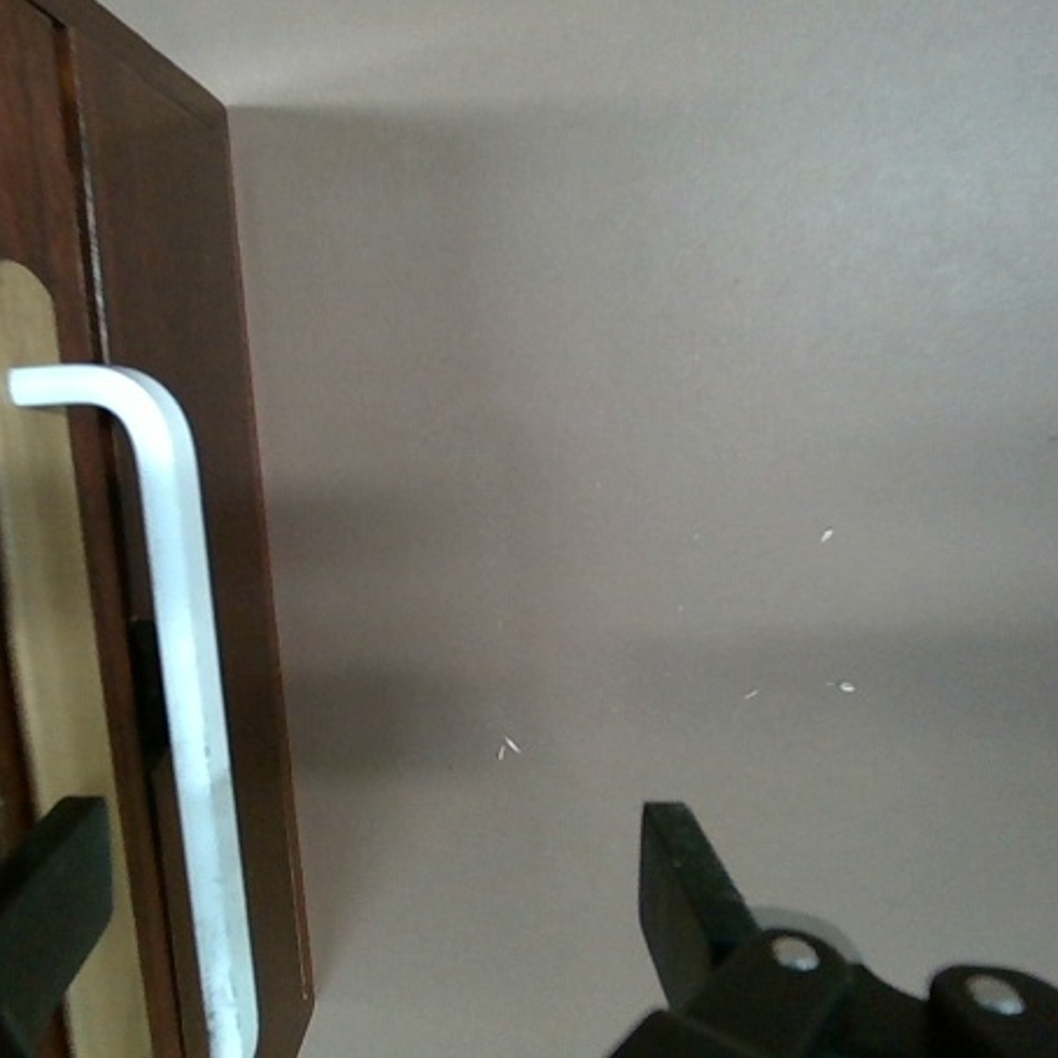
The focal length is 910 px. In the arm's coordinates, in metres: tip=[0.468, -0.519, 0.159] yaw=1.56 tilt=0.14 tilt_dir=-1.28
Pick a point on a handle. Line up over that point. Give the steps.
Handle: pixel (131, 395)
Going straight down, the gripper lands at: (463, 619)
Offset right in the picture ≈ -0.047 m
Offset up in the picture ≈ 0.083 m
Picture right, in the arm's axes = (cos(yaw), sin(yaw)) = (cos(1.56), sin(1.56)) = (0.011, 1.000)
Picture up, in the arm's axes = (-sin(yaw), cos(yaw)) = (-1.000, 0.011)
Move = offset right × picture right + offset up × picture up = -0.047 × (0.011, 1.000) + 0.083 × (-1.000, 0.011) = (-0.084, -0.046) m
New position = tip + move = (0.468, -0.519) + (-0.084, -0.046) = (0.384, -0.565) m
Length of the move = √((-0.084)² + (-0.046)²) = 0.096 m
Lined up to begin with (within 0.02 m)? 0.096 ≥ 0.02, so no
